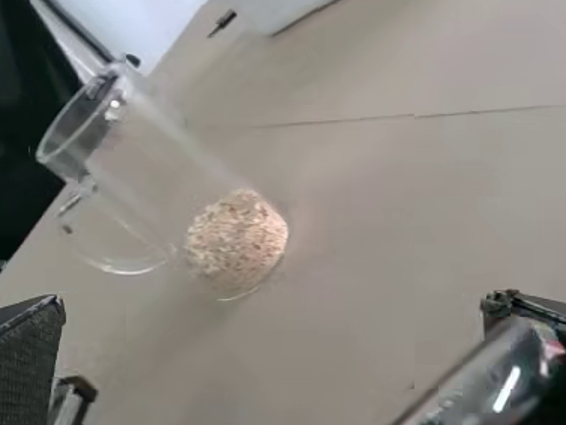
The real-world distance between the oatmeal located at 234,235 and the spoon located at 434,419 is approximately 22 cm.
Of the spoon located at 434,419 and the oatmeal located at 234,235, nearest the camera position is the spoon.
Edge to edge, the oatmeal located at 234,235 spans 5 cm.
